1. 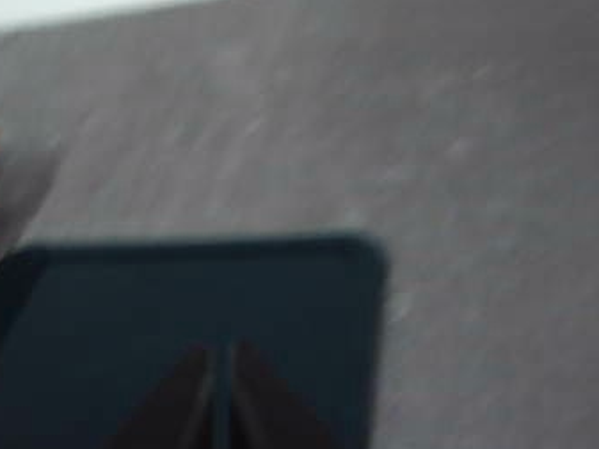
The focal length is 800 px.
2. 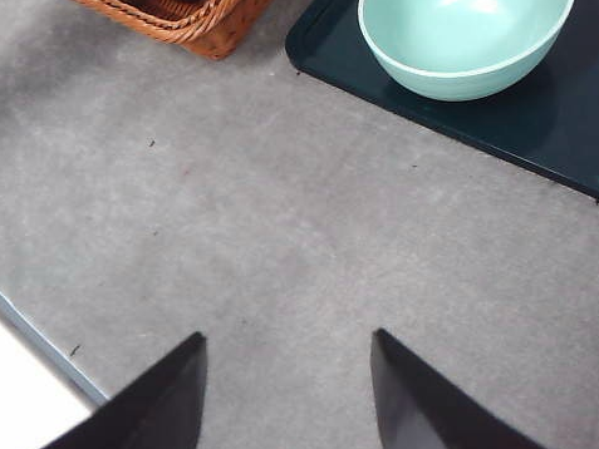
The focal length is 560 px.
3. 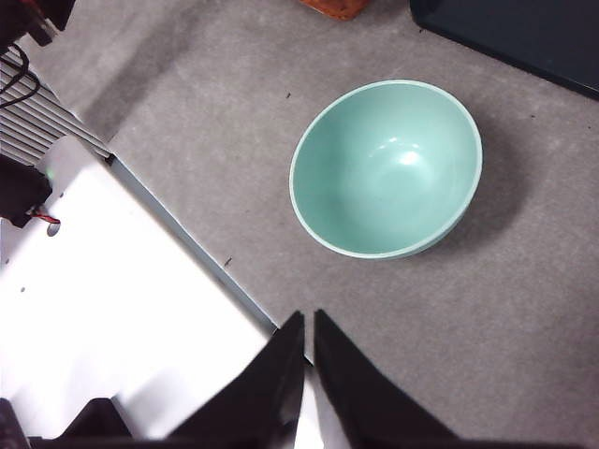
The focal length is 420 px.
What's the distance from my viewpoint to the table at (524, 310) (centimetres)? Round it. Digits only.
25
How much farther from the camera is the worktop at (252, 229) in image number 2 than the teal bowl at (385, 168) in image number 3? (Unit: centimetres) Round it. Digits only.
6
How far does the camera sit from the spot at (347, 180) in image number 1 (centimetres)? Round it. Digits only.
53
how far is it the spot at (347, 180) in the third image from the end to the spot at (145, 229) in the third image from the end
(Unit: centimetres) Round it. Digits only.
14
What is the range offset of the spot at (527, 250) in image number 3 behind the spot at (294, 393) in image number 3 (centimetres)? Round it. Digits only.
17
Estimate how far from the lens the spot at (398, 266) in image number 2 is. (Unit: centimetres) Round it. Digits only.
33
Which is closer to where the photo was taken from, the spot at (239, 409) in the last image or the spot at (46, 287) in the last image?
spot at (239, 409) in the last image
